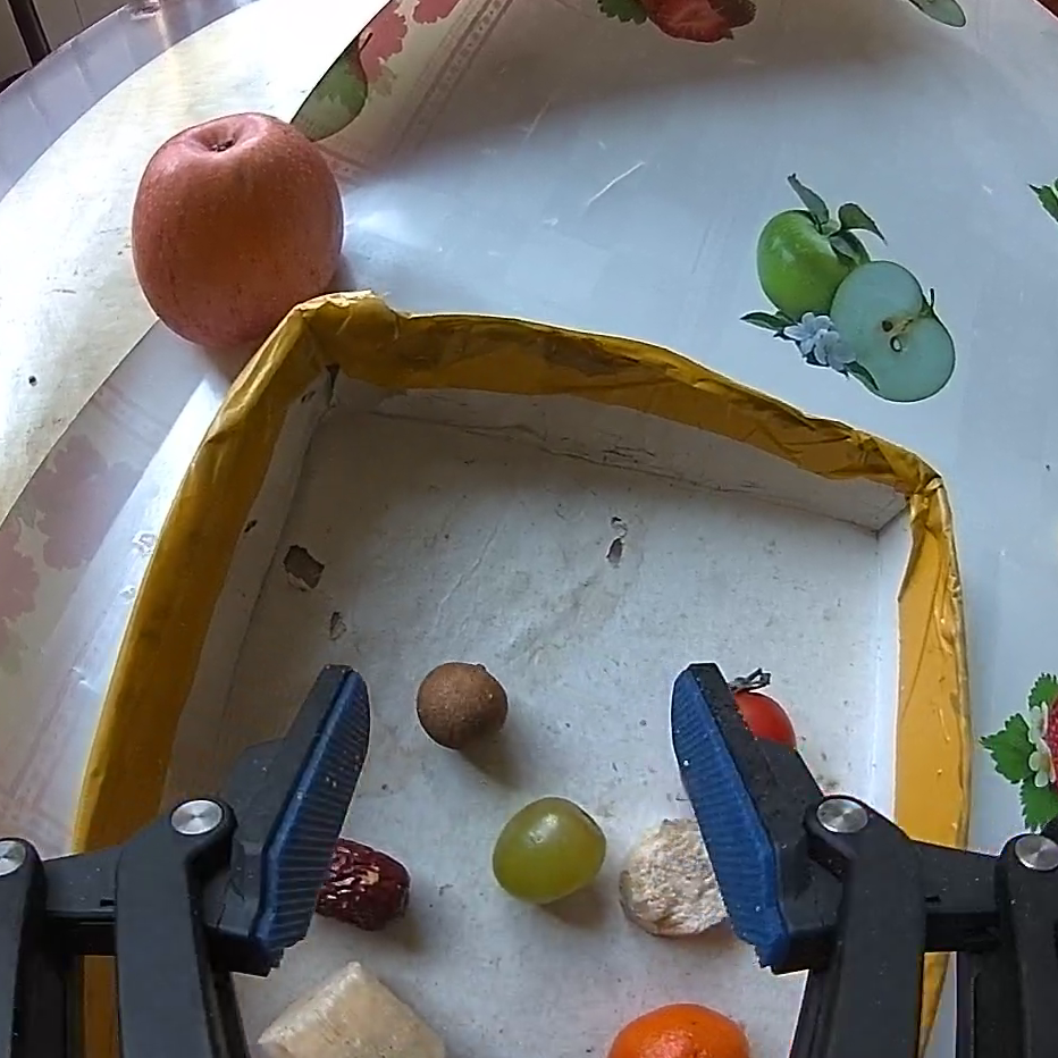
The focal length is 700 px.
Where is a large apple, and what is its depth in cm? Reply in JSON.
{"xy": [241, 212], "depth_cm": 17.2}
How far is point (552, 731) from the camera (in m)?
0.17
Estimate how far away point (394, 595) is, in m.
0.18
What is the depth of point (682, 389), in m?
0.18
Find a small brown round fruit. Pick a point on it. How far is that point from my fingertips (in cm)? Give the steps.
Where the fingertips would meet: pixel (517, 682), depth ≈ 13.1 cm
Small brown round fruit: pixel (461, 705), depth ≈ 15.4 cm
Ahead = object depth - fingertip depth = 15.4 - 13.1 = 2.3 cm
Right of the fingertips ≈ -1.3 cm
Down from the fingertips ≈ 1.2 cm
Distance = √(ahead² + right² + down²) = √(2.3² + (-1.3)² + 1.2²) = 2.9 cm
